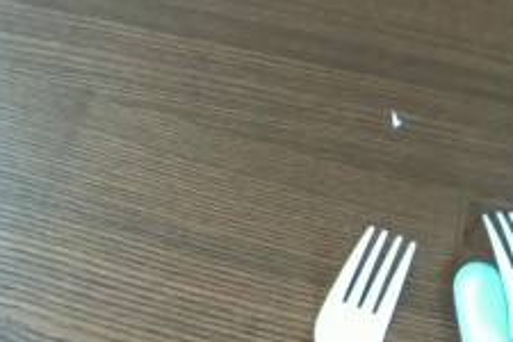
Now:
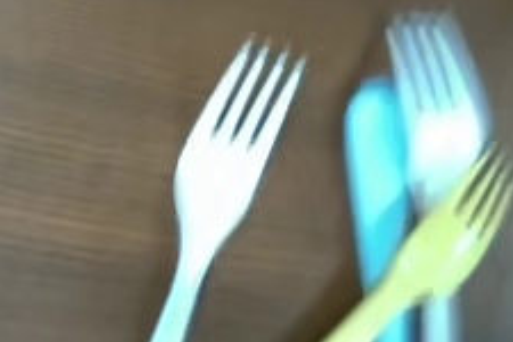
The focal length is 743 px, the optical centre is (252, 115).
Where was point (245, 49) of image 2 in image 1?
[369, 229]
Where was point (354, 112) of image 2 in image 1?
[461, 284]
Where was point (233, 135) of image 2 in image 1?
[361, 300]
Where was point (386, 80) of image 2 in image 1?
[487, 258]
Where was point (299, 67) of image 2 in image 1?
[414, 244]
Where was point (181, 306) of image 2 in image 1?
out of view
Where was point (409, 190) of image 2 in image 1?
out of view
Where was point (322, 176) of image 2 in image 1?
[438, 337]
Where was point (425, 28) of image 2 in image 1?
out of view
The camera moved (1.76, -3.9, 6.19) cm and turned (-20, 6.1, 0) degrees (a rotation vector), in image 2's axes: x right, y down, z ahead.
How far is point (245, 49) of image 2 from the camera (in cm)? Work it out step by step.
Same point in image 1: (369, 229)
Lens distortion: small
With the camera's turn undone = (369, 229) rotated by (20, -6.1, 0) degrees = (289, -33)
Parallax in y = -33 - 49 = -82 px
Pixels from centre = -33 - 115 = -148 px
Depth = (focal length * move down - pixels from centre * move ahead) / parallax = (743 * (-3.9) - (-148) * 6.19) / (-82) = (-2897.7 - (-916.12)) / (-82) = -1981.58 / (-82) = 24.2 cm
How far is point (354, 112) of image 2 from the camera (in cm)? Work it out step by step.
Same point in image 1: (461, 284)
Lens distortion: small
With the camera's turn undone = (461, 284) rotated by (20, -6.1, 0) degrees = (374, 20)
Parallax in y = 20 - 112 = -92 px
Pixels from centre = 20 - 115 = -95 px
Depth = (focal length * move down - pixels from centre * move ahead) / parallax = (743 * (-3.9) - (-95) * 6.19) / (-92) = (-2897.7 - (-588.05)) / (-92) = -2309.65 / (-92) = 25.1 cm
